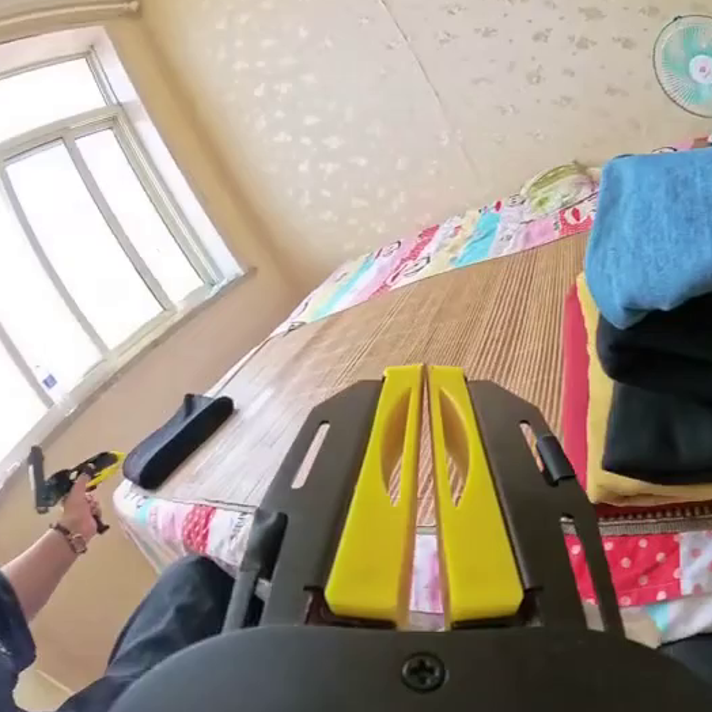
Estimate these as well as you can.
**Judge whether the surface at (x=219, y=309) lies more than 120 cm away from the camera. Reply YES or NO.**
YES

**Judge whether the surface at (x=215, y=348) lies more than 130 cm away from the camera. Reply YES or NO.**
YES

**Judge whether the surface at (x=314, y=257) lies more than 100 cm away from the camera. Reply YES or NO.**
YES

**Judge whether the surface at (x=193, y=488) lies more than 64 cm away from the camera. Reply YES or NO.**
YES

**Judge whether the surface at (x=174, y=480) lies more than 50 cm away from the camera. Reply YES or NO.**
YES

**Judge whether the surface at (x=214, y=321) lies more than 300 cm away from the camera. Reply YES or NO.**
NO

